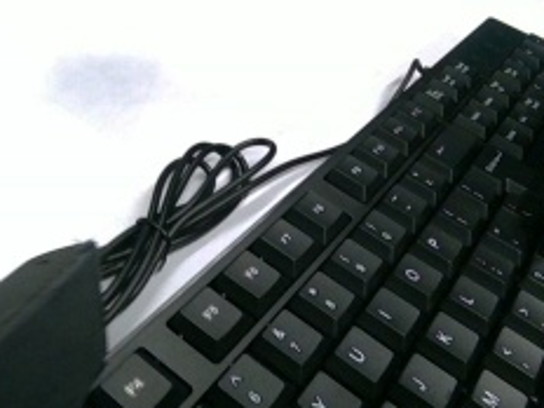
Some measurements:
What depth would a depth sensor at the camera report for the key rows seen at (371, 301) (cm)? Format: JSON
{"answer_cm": 15.8}
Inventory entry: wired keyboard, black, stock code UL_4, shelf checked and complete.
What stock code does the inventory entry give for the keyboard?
The stock code given is UL_4.
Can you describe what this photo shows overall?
A black computer keyboard lies at an angle on a bright white surface, with its keys marked in light lettering. Behind it is a black cable, looped and tied in a bundle. A plain dark object fills the lower left edge of the view.
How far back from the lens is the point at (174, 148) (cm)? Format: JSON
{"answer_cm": 22.8}
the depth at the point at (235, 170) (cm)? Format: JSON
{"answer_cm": 21.7}
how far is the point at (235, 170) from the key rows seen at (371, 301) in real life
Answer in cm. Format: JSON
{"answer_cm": 8.7}
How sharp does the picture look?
The picture is rather soft and low in detail, so some of the key markings are hard to read.
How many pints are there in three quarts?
Six pints.
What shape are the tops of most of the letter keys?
They are roughly square.
